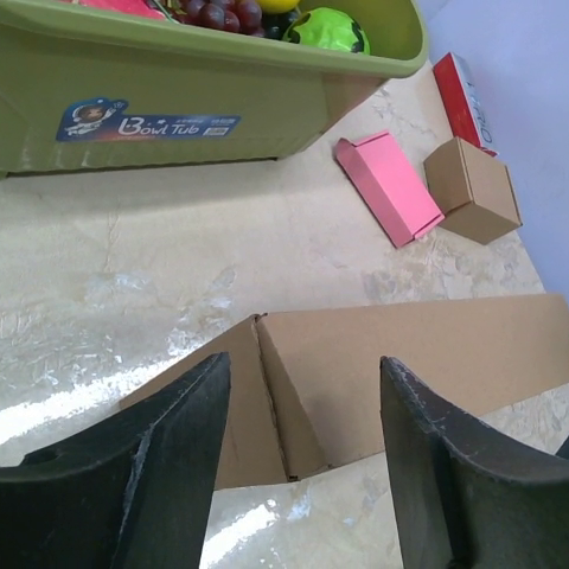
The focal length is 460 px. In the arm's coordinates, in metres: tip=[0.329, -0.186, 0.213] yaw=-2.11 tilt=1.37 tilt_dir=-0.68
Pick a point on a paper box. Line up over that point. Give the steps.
Paper box: pixel (304, 403)
Going straight down, the gripper lands at: (263, 384)
Offset right in the image ~ 0.010 m
Offset up in the image ~ -0.008 m
Image right, in the arm's axes = (cos(yaw), sin(yaw)) = (cos(-2.11), sin(-2.11)) = (-0.513, -0.858)
Image up, in the arm's axes = (-sin(yaw), cos(yaw)) = (0.858, -0.513)
Move = offset right * image right + offset up * image up = 0.010 * (-0.513, -0.858) + (-0.008) * (0.858, -0.513) = (-0.012, -0.004) m
Goal = tip + move = (0.329, -0.186) + (-0.012, -0.004) = (0.317, -0.190) m
Length of the move = sqrt((-0.012)**2 + (-0.004)**2) = 0.013 m
Lined up to begin with (within 0.02 m)? 0.013 < 0.02, so yes
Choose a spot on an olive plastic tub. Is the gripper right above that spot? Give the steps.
Olive plastic tub: pixel (38, 71)
Going straight down, the gripper lands at: (263, 384)
Offset right in the image ~ -0.105 m
Offset up in the image ~ 0.140 m
Image right, in the arm's axes = (cos(yaw), sin(yaw)) = (cos(-2.11), sin(-2.11)) = (-0.513, -0.858)
Image up, in the arm's axes = (-sin(yaw), cos(yaw)) = (0.858, -0.513)
Move = offset right * image right + offset up * image up = -0.105 * (-0.513, -0.858) + 0.140 * (0.858, -0.513) = (0.174, 0.018) m
Goal = tip + move = (0.329, -0.186) + (0.174, 0.018) = (0.503, -0.168) m
Length of the move = sqrt(0.174**2 + 0.018**2) = 0.175 m
Lined up (within 0.02 m)? 0.175 >= 0.02, so no
